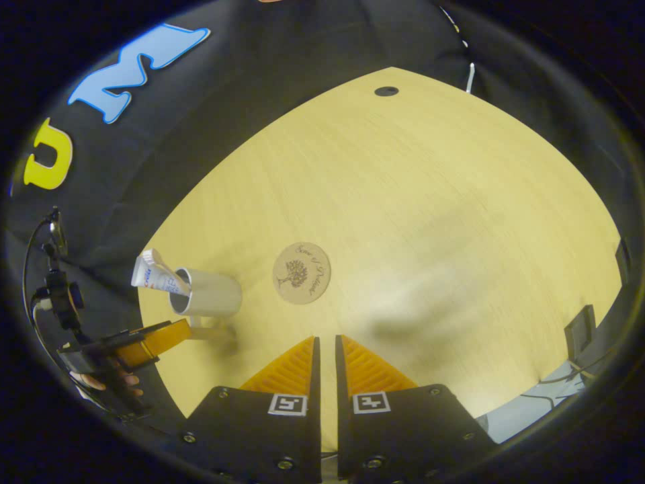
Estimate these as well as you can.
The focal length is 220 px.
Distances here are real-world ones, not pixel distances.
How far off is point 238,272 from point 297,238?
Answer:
13.5 centimeters
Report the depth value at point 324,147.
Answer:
38.4 centimeters
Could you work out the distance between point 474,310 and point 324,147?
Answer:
38.0 centimeters
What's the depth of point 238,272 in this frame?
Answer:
37.3 centimeters
